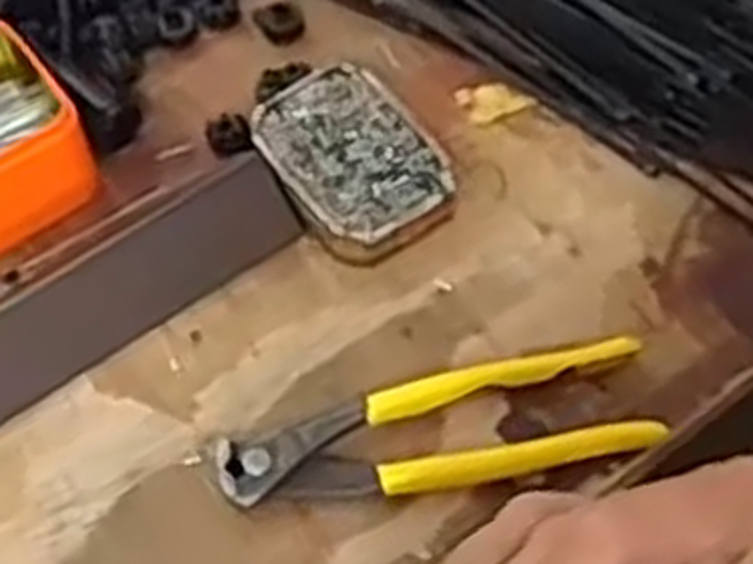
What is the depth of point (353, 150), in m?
0.592
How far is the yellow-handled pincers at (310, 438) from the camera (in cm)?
55.0
